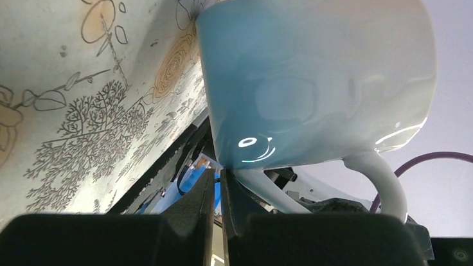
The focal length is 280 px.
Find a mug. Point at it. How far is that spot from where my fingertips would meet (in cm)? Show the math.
Where the fingertips would meet: pixel (218, 169), depth ≈ 14.9 cm
Mug: pixel (318, 51), depth ≈ 10.6 cm
Forward = object depth - fingertip depth = 10.6 - 14.9 = -4.3 cm
Right of the fingertips ≈ 3.9 cm
Down from the fingertips ≈ -5.1 cm
Straight-line distance = sqrt(forward^2 + right^2 + down^2) = sqrt((-4.3)^2 + 3.9^2 + (-5.1)^2) = 7.7 cm
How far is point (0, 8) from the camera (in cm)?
4.6
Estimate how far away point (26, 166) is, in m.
0.076
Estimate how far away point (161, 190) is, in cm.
35.3
